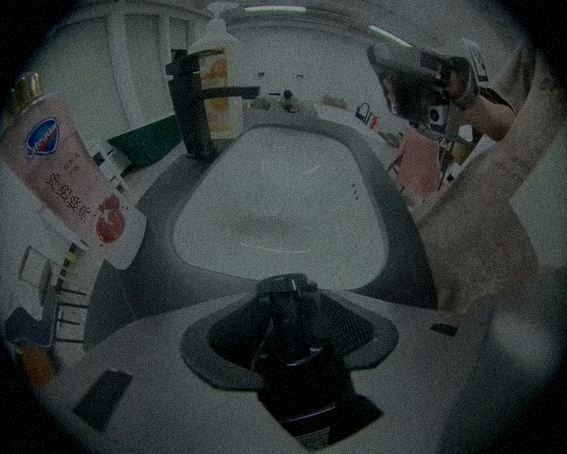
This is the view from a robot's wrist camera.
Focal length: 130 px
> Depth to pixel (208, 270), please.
13.0 cm
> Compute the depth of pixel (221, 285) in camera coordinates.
12.7 cm
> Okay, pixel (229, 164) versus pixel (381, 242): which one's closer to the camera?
Pixel (381, 242)
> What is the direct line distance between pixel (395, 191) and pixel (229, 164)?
36.4 cm
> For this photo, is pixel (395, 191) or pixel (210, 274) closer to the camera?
Pixel (210, 274)
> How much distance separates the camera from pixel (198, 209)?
17.5 cm
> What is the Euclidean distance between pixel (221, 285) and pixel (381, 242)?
21.8 cm
